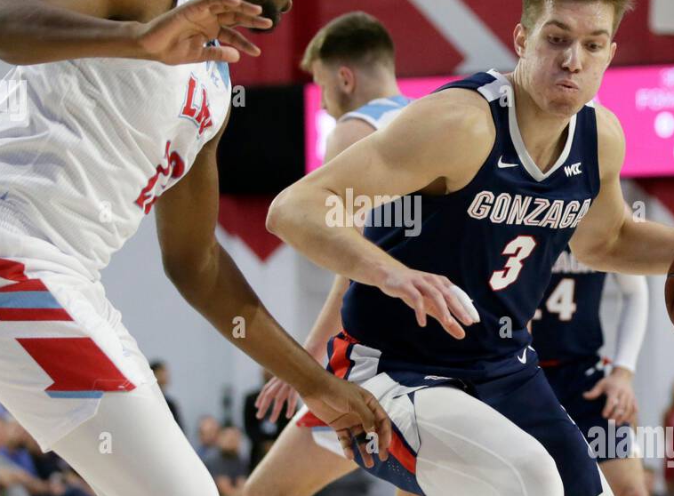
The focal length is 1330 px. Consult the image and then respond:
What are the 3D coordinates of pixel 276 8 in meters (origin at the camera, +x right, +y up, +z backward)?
(-0.14, 0.54, -3.01)

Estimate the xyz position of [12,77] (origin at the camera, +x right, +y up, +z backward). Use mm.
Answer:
(-690, 362, -2852)

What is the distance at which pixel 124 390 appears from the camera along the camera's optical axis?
267 cm

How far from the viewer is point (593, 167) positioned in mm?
3307

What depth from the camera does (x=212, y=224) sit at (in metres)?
3.13

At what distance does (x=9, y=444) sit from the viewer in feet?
28.9

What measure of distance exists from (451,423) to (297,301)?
882 centimetres

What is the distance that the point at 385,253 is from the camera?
2.88 m

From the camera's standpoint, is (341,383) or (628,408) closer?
(341,383)

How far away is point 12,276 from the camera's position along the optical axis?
2637 millimetres

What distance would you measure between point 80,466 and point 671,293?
1579mm

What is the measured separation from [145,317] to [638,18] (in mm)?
5017

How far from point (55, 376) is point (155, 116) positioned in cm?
58

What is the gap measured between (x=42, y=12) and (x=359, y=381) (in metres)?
1.29

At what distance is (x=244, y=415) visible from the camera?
1090 centimetres

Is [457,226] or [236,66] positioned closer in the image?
[457,226]

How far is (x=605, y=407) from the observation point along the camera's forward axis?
4.35 m

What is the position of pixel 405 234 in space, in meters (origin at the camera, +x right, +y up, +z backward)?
(0.17, 0.03, -3.29)

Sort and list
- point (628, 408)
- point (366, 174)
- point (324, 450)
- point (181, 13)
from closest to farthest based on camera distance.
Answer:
point (181, 13)
point (366, 174)
point (324, 450)
point (628, 408)

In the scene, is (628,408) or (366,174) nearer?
(366,174)

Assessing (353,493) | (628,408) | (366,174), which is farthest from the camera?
(353,493)

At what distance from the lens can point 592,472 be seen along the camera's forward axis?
3.12 m

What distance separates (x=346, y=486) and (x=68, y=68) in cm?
787
